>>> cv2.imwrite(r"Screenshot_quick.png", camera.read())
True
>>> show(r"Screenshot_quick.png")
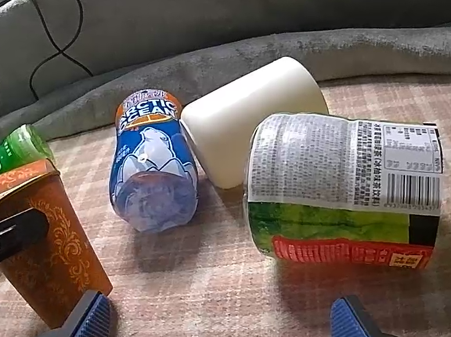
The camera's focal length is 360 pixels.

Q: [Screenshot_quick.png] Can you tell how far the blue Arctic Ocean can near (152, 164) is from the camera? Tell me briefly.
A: Looks like 226 millimetres.
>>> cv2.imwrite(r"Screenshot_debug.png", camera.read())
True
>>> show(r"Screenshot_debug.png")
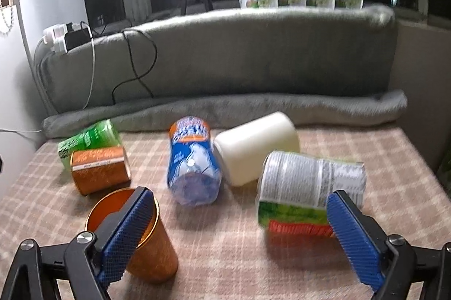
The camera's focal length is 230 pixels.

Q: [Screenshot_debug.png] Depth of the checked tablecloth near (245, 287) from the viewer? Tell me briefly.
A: 174 millimetres, roughly.
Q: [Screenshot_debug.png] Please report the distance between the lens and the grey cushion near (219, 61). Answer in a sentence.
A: The grey cushion near (219, 61) sits about 395 millimetres away.
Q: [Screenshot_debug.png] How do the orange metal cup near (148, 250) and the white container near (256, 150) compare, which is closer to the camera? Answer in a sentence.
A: I'd say the orange metal cup.
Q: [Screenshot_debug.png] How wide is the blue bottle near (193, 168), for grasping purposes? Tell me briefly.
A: Approximately 58 millimetres.
